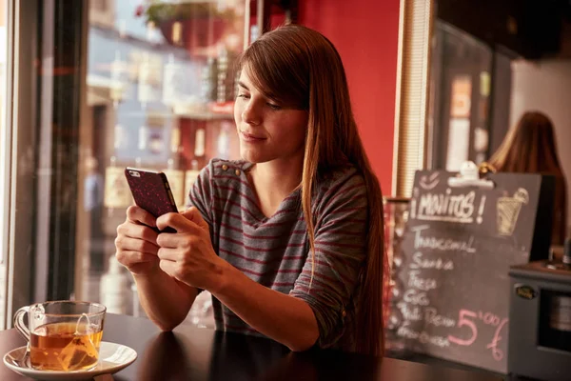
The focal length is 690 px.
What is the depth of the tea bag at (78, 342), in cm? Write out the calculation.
Endpoints: (88, 316), (62, 368)
Real span ≈ 7.8 cm
Span in the image = √((88 - 62)² + (368 - 316)²) = 58 px
Distance = focal length × real span / span in the image = 690 × 7.8 / 58 = 92.8 cm
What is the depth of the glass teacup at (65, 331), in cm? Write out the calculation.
Endpoints: (14, 326), (103, 326)
Real span ≈ 11.9 cm
Span in the image = 103 - 14 = 89 px
Distance = focal length × real span / span in the image = 690 × 11.9 / 89 = 92.3 cm
